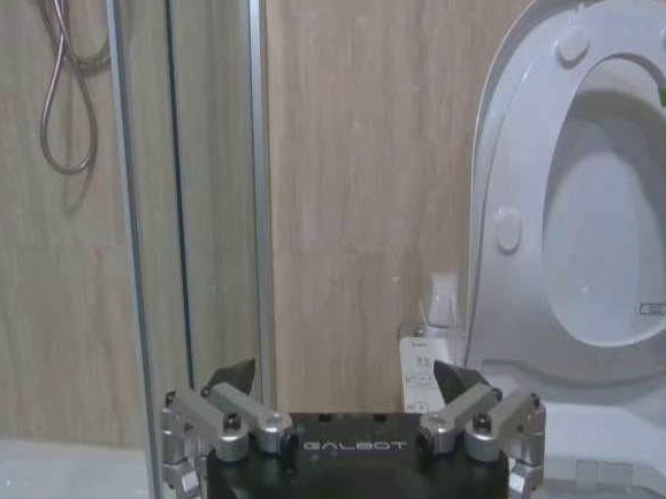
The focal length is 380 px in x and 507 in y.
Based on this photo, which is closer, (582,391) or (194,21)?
(582,391)

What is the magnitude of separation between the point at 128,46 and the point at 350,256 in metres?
0.60

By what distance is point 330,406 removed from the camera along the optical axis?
98.8cm

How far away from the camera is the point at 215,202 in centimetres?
79.8

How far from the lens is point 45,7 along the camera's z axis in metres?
0.91

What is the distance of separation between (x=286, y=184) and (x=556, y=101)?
0.60 m

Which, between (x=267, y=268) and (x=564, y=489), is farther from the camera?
(x=267, y=268)

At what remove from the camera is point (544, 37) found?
1.792 feet

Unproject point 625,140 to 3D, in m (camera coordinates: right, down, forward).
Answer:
(0.464, -0.130, 0.590)

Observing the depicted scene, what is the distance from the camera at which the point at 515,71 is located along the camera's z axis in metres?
0.56

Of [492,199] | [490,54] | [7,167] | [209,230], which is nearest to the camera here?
[492,199]

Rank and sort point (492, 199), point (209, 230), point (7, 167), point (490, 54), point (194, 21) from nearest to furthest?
point (492, 199), point (194, 21), point (209, 230), point (490, 54), point (7, 167)

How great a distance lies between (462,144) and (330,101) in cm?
32.9

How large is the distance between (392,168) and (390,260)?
0.17 m

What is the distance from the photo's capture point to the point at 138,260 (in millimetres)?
495

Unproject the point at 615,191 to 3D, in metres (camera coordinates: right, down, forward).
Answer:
(0.456, -0.070, 0.598)

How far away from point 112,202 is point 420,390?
837 mm

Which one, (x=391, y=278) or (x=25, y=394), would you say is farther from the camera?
(x=25, y=394)

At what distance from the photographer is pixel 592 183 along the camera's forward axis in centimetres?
60.3

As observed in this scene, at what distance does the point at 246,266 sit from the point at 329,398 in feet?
1.12

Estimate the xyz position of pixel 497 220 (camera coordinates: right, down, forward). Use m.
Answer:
(0.235, -0.032, 0.534)

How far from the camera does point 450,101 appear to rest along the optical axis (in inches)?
35.00

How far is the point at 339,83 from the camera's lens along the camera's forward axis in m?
0.91
